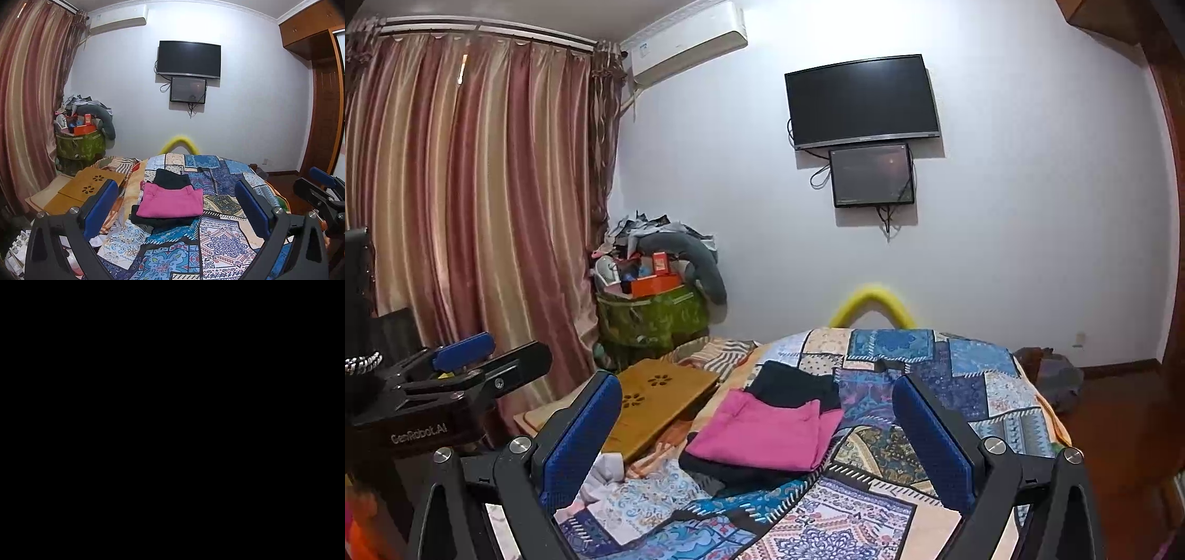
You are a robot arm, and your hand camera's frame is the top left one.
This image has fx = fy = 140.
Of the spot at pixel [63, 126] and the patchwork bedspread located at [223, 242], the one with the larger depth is the spot at pixel [63, 126].
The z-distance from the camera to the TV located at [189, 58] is 4.6 feet.
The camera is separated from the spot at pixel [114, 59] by 4.9 feet.
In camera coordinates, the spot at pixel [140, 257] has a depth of 1.0 feet.
